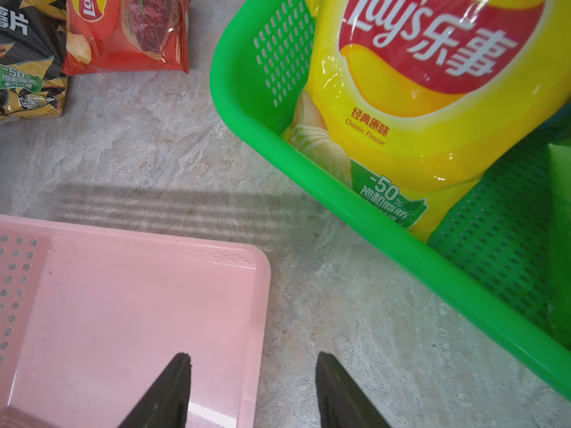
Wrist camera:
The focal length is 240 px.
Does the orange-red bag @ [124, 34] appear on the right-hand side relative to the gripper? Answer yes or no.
No.
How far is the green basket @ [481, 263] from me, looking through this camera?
Approximately 19.9 cm.
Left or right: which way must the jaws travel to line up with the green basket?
Right, no doubt.
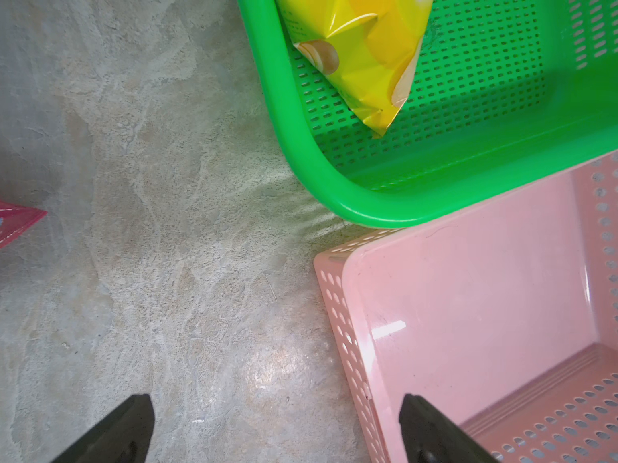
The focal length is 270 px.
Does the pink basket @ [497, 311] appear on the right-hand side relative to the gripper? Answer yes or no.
Yes.
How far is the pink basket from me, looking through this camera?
Approximately 27.6 cm.
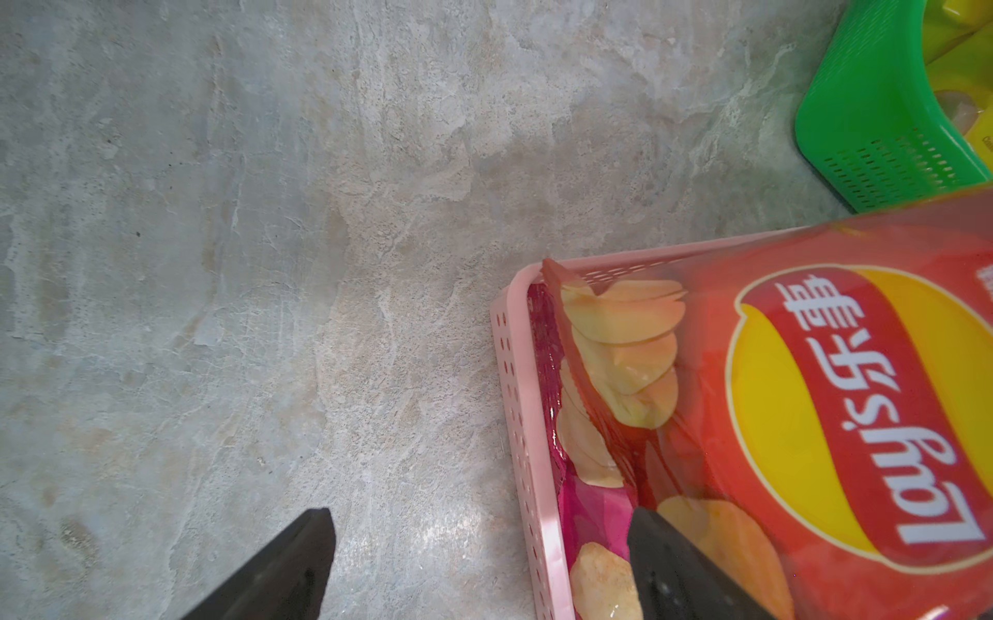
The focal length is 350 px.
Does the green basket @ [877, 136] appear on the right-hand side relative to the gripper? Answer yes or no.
Yes.
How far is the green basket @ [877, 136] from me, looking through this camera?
Approximately 27.3 cm.
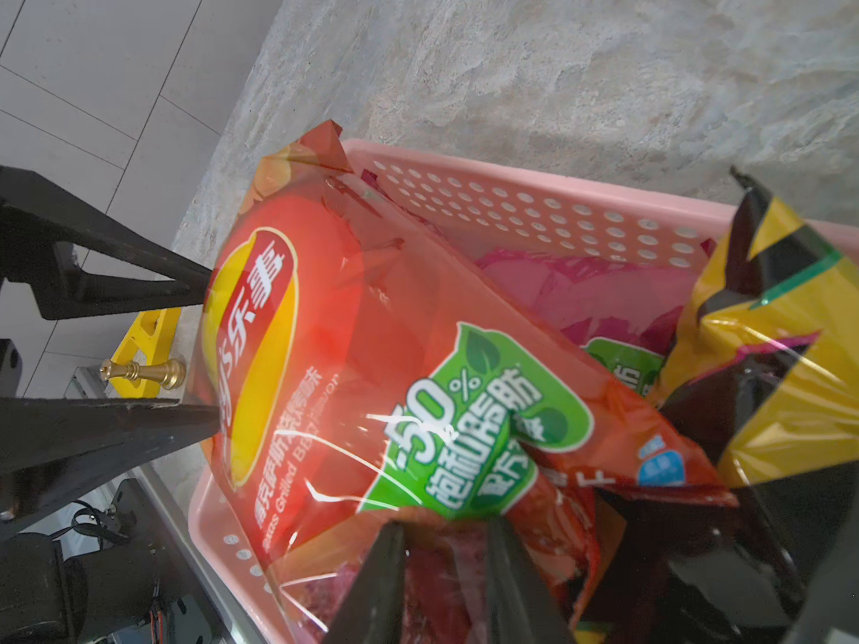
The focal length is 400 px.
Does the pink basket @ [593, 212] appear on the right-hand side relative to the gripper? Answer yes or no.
Yes.
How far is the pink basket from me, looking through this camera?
Approximately 17.5 cm.
